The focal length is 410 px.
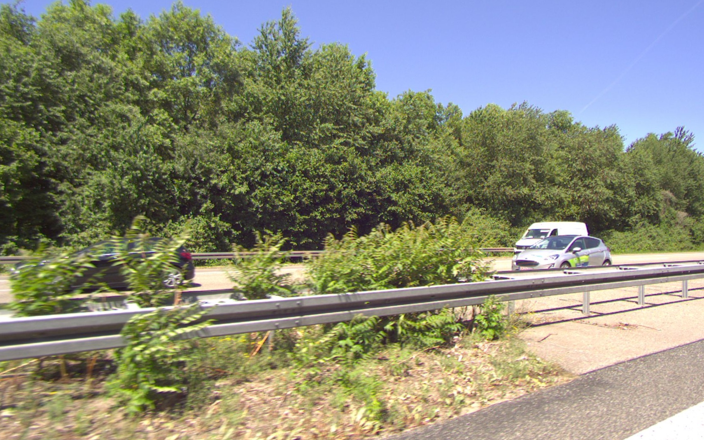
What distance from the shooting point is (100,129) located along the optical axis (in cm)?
2310

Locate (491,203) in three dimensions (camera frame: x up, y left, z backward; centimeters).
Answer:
(164, -1460, -4277)

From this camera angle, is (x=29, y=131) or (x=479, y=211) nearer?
(x=29, y=131)

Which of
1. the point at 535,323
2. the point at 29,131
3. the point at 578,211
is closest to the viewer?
the point at 535,323

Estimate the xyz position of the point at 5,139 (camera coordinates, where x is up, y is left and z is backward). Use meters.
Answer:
(3.88, 17.38, -20.04)

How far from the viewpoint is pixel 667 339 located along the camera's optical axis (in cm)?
540

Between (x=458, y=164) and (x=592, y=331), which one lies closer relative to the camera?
(x=592, y=331)

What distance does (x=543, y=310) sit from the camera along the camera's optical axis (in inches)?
285

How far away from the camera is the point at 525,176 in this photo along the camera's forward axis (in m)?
45.8

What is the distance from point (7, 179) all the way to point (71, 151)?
3.51 metres

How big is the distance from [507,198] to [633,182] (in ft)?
91.7

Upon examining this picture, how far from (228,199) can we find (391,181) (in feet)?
45.1

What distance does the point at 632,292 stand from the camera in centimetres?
849

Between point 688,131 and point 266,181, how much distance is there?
7313 centimetres

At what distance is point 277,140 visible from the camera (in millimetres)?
29639

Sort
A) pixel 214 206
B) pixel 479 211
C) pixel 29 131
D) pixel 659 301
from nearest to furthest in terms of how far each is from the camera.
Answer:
pixel 659 301 < pixel 29 131 < pixel 214 206 < pixel 479 211

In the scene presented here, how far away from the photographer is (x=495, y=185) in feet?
140

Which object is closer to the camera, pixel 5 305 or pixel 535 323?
pixel 535 323

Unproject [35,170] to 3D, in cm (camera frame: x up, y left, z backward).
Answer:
(258, 1723, -2175)

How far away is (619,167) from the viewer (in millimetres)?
54076

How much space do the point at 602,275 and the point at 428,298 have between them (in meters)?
4.08

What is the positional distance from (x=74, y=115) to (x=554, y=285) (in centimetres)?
2488

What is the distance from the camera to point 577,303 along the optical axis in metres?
7.81
